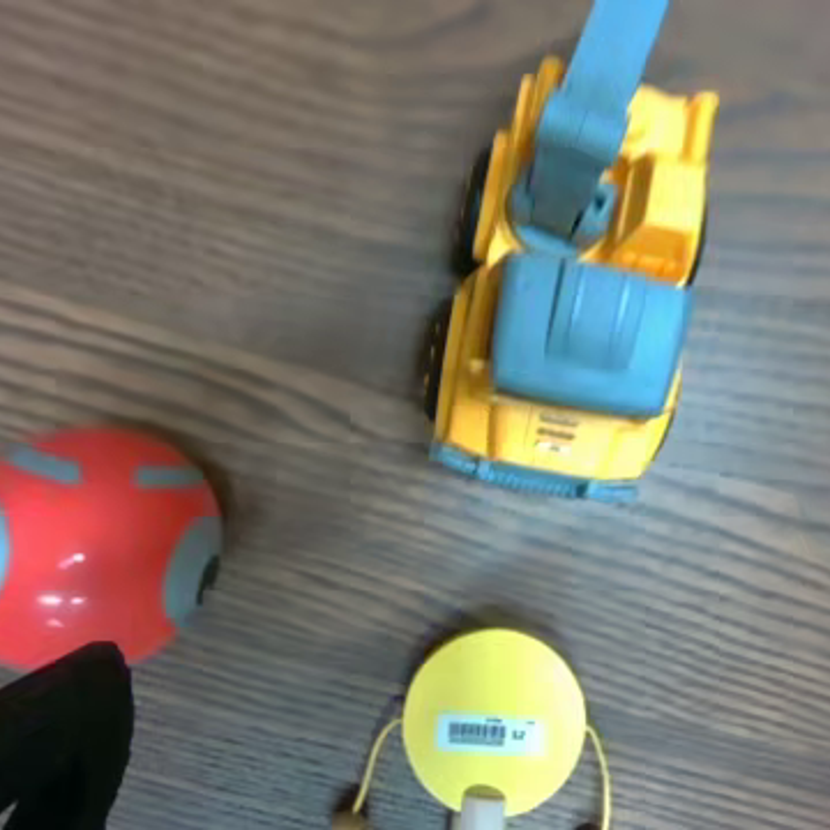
Input: If I wanted my jaws lined up with the toy at (x=79, y=545), how far would I slide sideways?
(1) 0.085 m right
(2) 0.085 m left
Output: 2
Input: What's the z-distance of the toy at (x=79, y=545) from the camera?
(1) 0.152 m
(2) 0.074 m
Output: 1
